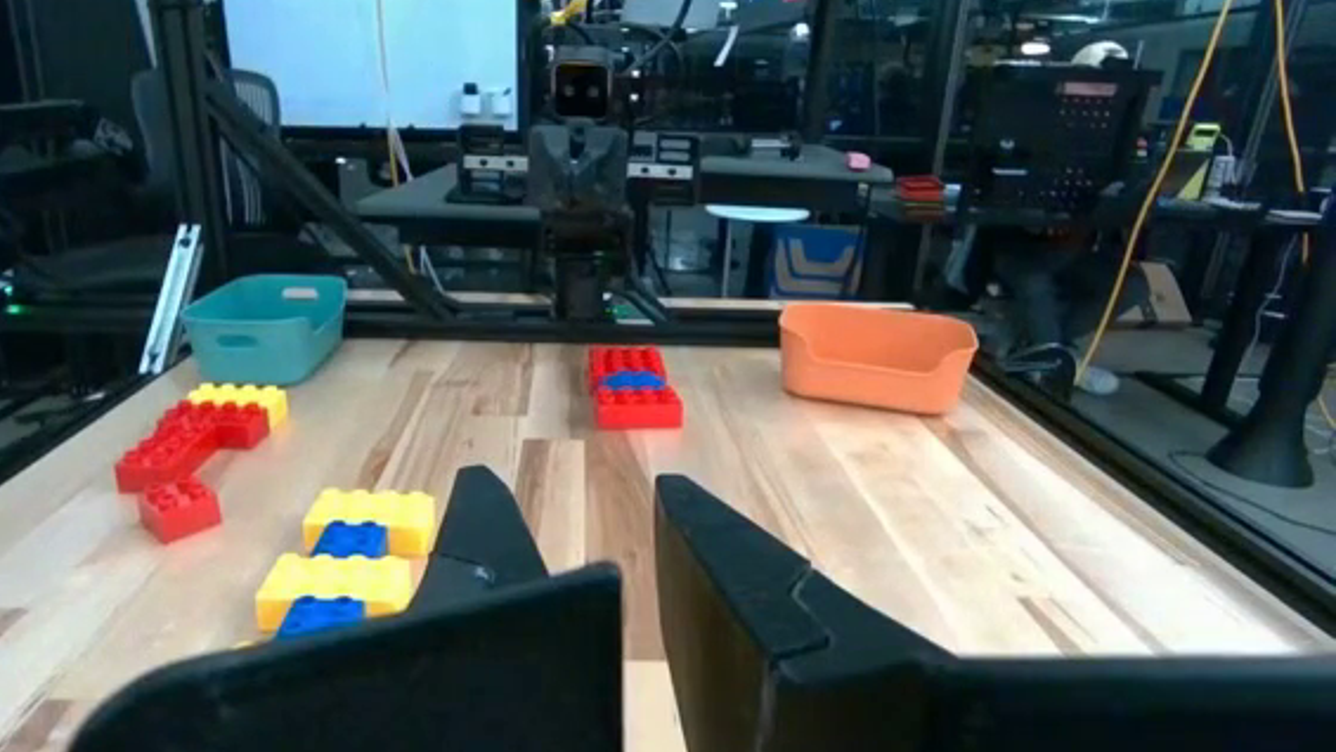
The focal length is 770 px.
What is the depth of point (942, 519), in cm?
46.9
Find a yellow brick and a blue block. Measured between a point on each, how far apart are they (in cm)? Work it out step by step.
Yellow brick: pixel (367, 580), depth ~ 35.8 cm
Blue block: pixel (313, 611), depth ~ 33.3 cm
Difference across the image ~ 1.8 cm
Depth difference = 35.8 - 33.3 = 2.5 cm
Total distance = sqrt(difference across the image**2 + depth difference**2) = sqrt(1.8**2 + 2.5**2) = 3.1 cm
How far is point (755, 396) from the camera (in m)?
0.65
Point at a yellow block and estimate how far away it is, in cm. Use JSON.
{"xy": [403, 511], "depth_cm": 41.9}
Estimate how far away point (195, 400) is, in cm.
54.3
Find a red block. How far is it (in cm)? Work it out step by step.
Pixel: (178, 504)
Edges: (169, 482), (188, 535)
Apparent size = sqrt((188 - 169)**2 + (535 - 482)**2) = 56 px
Actual size ~ 3.2 cm
Depth = focal length * actual size / apparent size = 770 * 3.2 / 56 = 44.0 cm
